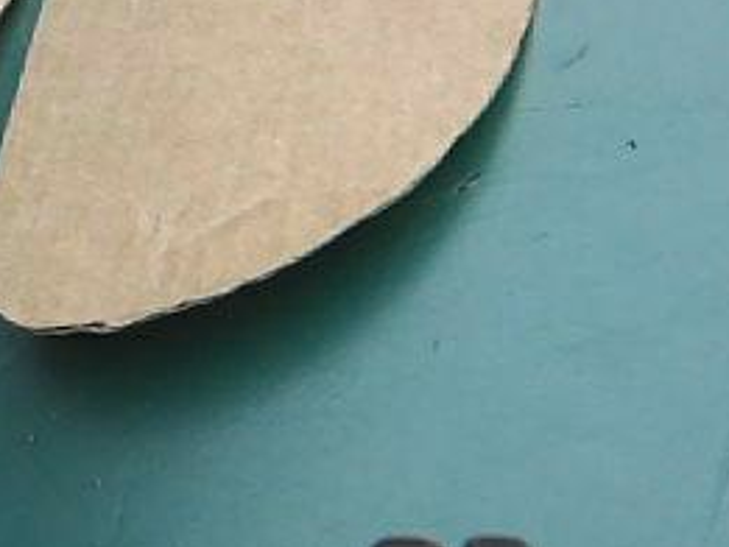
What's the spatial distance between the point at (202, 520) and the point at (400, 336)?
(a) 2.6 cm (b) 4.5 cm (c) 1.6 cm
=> b
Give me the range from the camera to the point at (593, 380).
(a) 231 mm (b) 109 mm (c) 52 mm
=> a
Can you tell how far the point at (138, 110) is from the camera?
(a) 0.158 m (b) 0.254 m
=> b
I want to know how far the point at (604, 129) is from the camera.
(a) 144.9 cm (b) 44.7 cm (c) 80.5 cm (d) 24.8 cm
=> d
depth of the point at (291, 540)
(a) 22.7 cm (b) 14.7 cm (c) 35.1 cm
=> a
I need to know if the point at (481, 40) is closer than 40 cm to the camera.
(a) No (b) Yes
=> b
